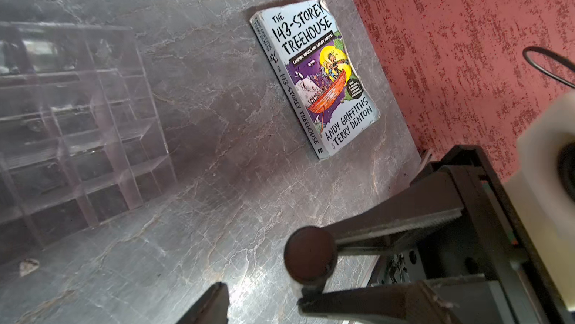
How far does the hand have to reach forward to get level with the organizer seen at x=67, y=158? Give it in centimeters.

8.9cm

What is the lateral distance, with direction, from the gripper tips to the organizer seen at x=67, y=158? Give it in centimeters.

Left 17.2cm

